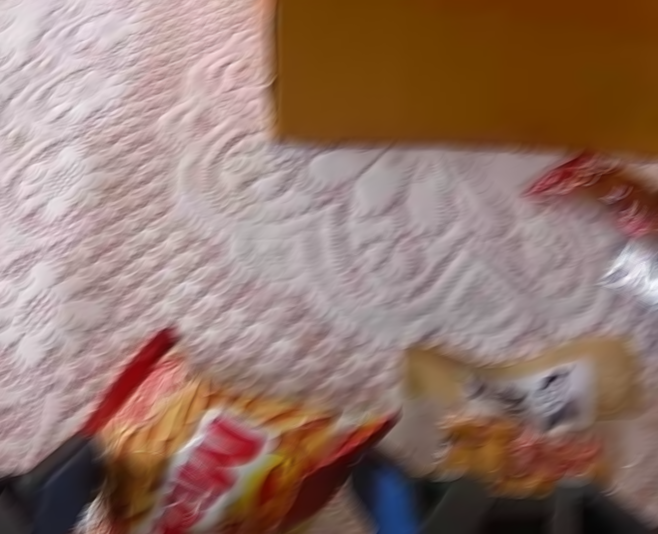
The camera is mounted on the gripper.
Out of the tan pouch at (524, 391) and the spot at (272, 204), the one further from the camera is the spot at (272, 204).
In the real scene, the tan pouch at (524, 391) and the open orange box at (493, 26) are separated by 5.7 inches, point to point.
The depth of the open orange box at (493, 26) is 8.8 inches.
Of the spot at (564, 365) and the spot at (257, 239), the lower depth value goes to the spot at (564, 365).
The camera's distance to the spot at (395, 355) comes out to 8.2 inches.
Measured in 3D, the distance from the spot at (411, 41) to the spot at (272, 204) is 3.6 inches.
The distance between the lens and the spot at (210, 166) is 10.2 inches.
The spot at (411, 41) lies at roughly 9.0 inches from the camera.
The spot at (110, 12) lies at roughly 13.5 inches from the camera.
